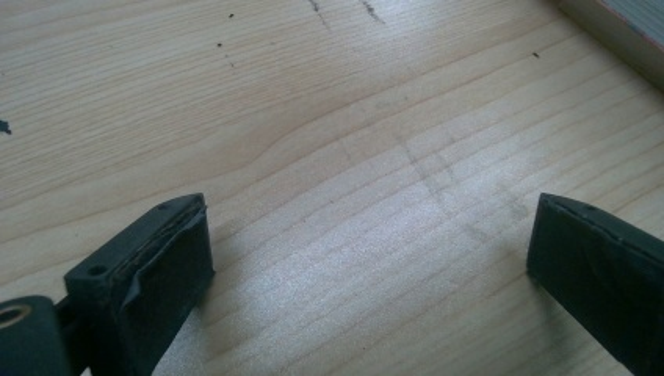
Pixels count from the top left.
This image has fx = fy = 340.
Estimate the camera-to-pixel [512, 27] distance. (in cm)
14.1
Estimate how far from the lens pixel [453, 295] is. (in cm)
9.4
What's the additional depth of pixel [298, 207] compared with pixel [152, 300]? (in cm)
4.3
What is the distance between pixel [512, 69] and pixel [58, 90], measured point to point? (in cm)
17.5
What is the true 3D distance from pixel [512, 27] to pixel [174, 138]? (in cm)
14.1
